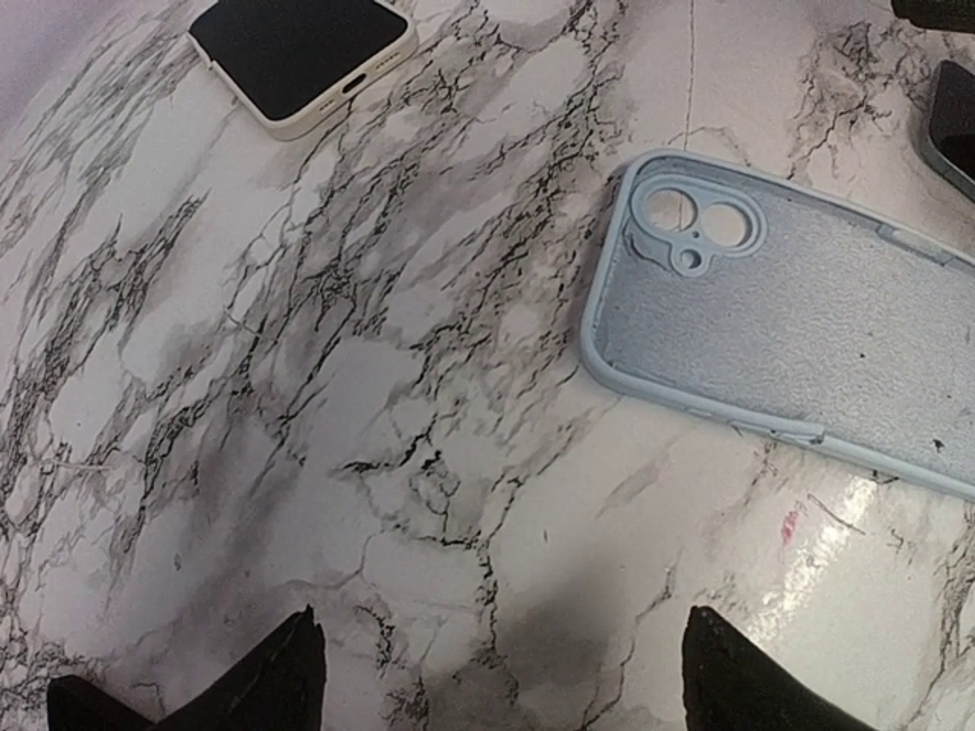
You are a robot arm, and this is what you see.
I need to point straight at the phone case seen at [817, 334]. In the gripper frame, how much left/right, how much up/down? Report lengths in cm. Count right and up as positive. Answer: [9.2, 4.4]
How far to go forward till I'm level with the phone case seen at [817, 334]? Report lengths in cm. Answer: 6.1
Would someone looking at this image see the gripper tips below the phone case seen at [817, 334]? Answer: yes
